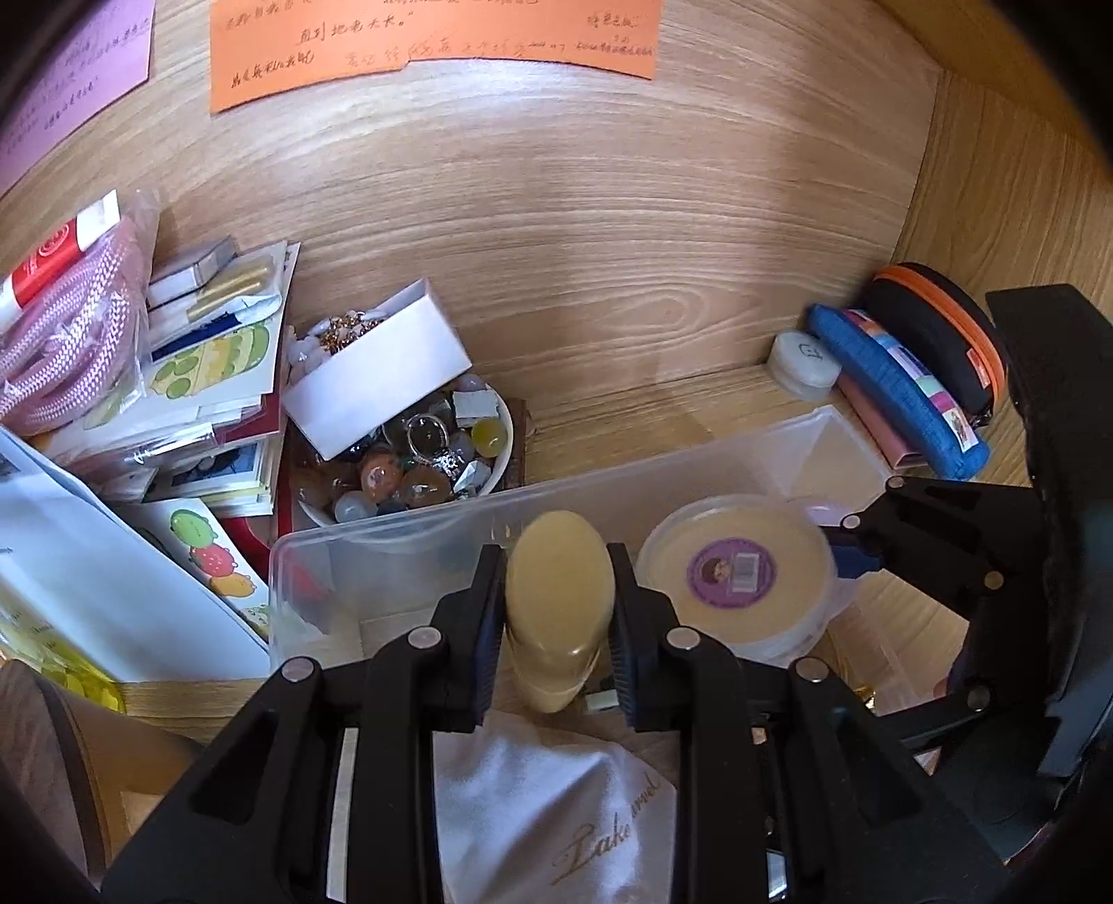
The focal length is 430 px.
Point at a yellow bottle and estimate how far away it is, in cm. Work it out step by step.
Location: (560, 605)
Opposite edges: (506, 612), (613, 612)
Size in the image = 613 − 506 = 107 px
Actual size ≈ 2.3 cm
Distance = focal length × actual size ÷ size in the image = 430 × 2.3 ÷ 107 = 9.2 cm
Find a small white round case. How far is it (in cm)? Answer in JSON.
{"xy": [803, 357], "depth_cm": 30.7}
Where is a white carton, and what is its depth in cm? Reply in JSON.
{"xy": [375, 375], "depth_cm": 14.5}
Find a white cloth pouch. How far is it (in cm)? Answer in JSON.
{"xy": [556, 800], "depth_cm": 8.3}
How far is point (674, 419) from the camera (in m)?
0.29
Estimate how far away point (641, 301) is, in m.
0.26
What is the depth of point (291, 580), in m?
0.12
